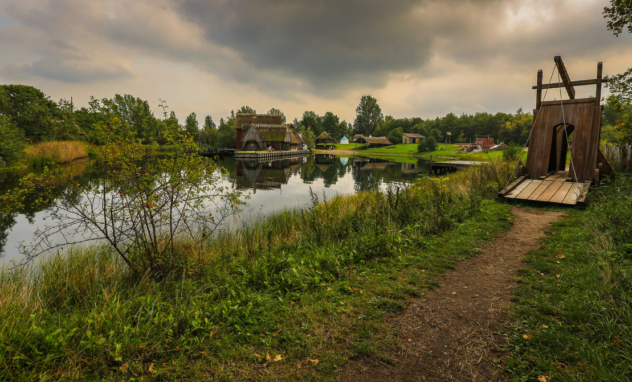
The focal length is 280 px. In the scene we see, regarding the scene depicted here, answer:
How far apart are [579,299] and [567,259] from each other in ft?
5.91

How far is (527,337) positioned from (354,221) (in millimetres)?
4907

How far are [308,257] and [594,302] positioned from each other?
4004 millimetres

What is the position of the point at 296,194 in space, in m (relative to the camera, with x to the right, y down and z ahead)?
(-1.15, 0.22, 17.20)

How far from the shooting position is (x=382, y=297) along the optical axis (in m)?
4.05

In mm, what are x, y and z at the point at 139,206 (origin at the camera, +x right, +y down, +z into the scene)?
(-2955, 271, 4814)

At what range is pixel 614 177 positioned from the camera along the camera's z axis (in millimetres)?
10249

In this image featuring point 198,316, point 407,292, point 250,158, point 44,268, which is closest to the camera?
point 198,316

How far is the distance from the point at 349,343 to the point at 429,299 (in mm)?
1528

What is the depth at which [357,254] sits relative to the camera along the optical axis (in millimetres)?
5457

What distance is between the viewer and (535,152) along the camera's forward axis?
11618 millimetres

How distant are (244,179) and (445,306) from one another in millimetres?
21902

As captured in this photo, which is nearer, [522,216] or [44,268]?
[44,268]

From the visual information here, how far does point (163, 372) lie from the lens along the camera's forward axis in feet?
8.82

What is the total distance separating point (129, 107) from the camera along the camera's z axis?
63.1 meters

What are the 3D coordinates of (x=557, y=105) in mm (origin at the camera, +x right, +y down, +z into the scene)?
(9880, -3506, 11169)

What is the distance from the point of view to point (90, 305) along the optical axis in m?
4.04

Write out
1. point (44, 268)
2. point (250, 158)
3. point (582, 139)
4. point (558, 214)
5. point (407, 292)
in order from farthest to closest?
point (250, 158)
point (582, 139)
point (558, 214)
point (44, 268)
point (407, 292)

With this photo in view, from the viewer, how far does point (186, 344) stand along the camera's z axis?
10.1 feet

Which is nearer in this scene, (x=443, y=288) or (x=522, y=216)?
(x=443, y=288)

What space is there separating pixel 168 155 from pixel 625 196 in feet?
33.8

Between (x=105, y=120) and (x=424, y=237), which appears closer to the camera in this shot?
(x=105, y=120)

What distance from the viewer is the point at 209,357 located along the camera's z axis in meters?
2.93
